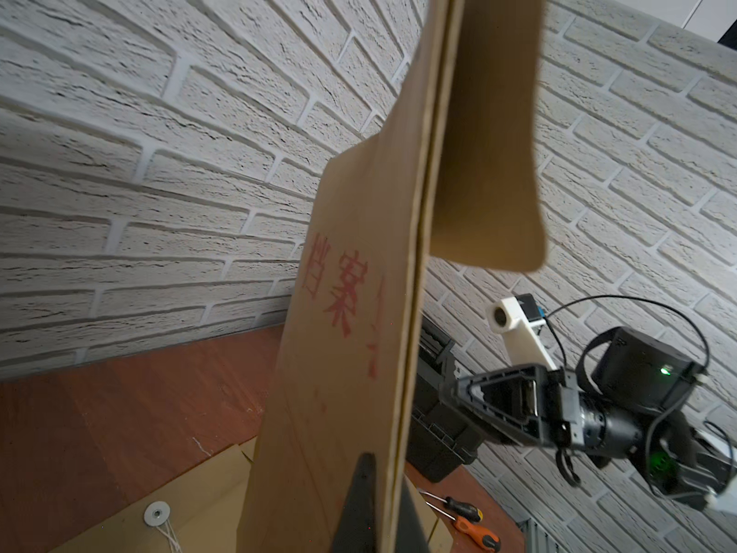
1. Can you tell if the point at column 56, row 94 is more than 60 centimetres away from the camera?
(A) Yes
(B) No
B
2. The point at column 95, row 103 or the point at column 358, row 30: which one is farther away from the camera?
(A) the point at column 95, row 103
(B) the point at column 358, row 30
B
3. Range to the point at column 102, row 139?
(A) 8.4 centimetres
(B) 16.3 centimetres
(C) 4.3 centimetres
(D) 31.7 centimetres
D
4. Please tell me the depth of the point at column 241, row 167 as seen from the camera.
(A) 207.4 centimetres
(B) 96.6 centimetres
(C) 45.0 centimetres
C
